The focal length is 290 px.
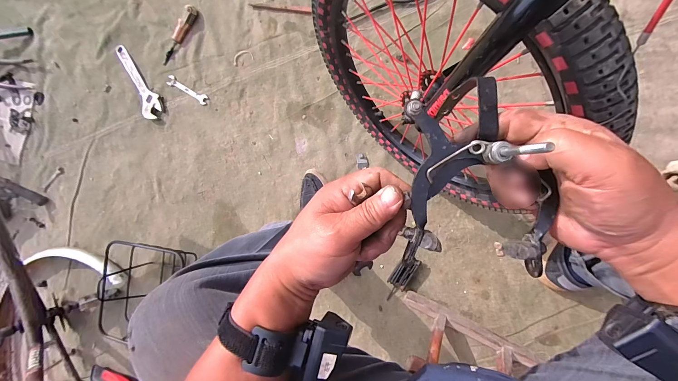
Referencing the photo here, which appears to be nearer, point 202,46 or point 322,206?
point 322,206

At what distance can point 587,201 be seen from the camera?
0.588 feet

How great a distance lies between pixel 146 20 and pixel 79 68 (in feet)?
0.839

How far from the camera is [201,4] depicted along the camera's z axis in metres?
0.819

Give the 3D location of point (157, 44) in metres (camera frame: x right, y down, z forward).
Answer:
(-0.528, -0.425, 0.842)

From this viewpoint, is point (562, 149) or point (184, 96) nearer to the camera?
point (562, 149)

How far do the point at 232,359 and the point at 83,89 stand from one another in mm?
1032

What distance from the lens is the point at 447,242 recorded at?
2.268ft

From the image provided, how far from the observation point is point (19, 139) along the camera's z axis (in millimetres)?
895

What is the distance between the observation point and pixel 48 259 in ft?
3.039

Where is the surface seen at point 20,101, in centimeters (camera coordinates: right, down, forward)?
(-98.6, -27.5, 89.9)

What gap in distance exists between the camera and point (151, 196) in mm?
852

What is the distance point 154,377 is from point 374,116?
0.566 m

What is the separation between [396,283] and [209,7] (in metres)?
0.902

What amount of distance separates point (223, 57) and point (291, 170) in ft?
1.240

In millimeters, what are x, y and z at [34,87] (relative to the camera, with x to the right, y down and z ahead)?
(-938, -317, 893)

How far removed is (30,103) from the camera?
896 millimetres

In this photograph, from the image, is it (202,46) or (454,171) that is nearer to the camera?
(454,171)

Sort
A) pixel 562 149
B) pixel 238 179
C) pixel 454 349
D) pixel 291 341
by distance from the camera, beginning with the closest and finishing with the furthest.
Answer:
pixel 562 149 < pixel 291 341 < pixel 454 349 < pixel 238 179

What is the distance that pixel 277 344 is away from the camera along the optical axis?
0.778 feet

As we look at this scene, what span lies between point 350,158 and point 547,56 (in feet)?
1.682

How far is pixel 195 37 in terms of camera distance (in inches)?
32.51

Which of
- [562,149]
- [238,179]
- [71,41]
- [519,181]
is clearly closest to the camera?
[562,149]
